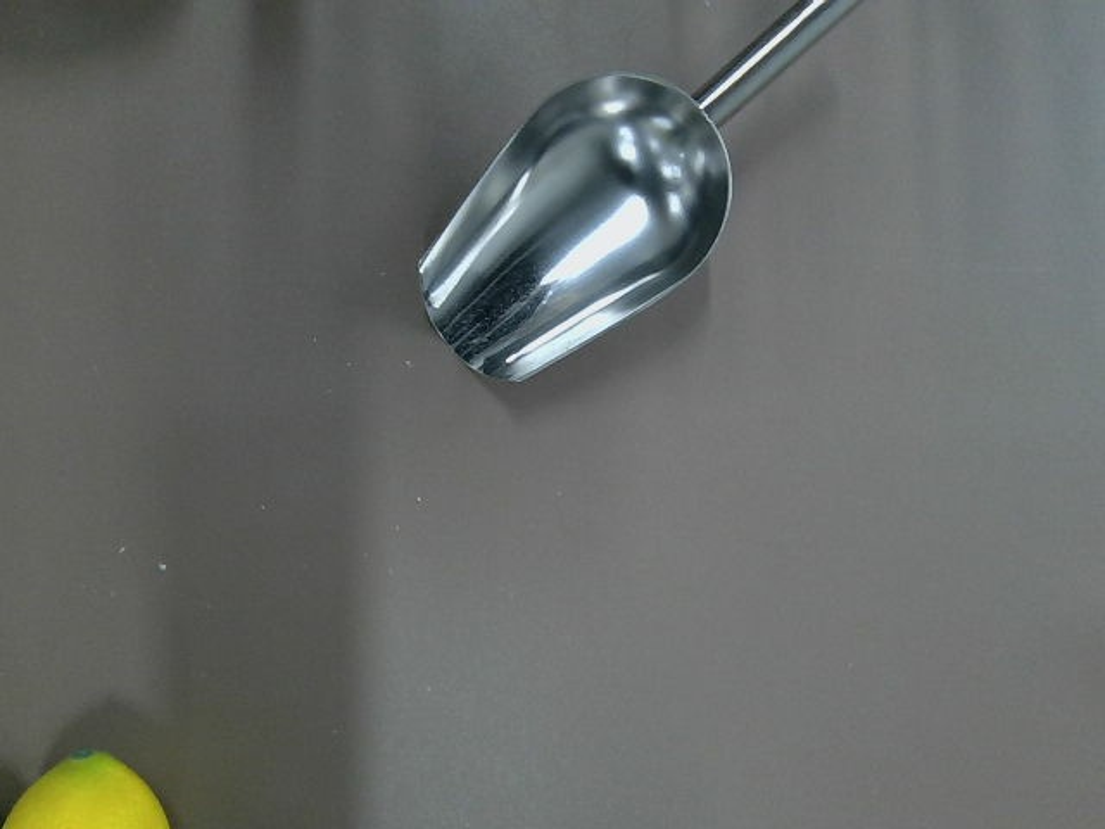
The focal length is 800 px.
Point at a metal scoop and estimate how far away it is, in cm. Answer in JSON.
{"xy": [599, 206], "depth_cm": 35.5}
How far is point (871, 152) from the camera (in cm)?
39.0
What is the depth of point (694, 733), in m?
0.376
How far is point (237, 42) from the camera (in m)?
0.370
